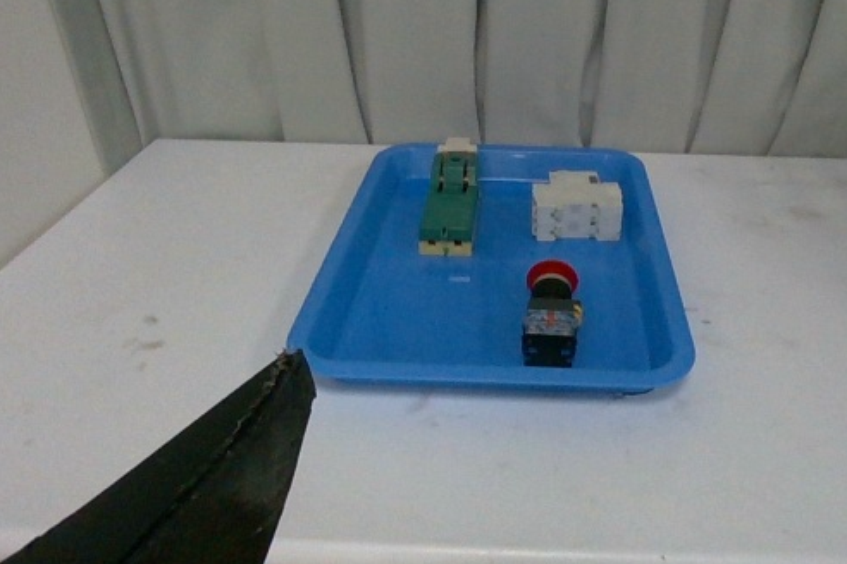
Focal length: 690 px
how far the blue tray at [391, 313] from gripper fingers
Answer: about 16.9 inches
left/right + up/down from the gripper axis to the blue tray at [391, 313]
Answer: left: 4.0 inches, then down: 9.9 inches
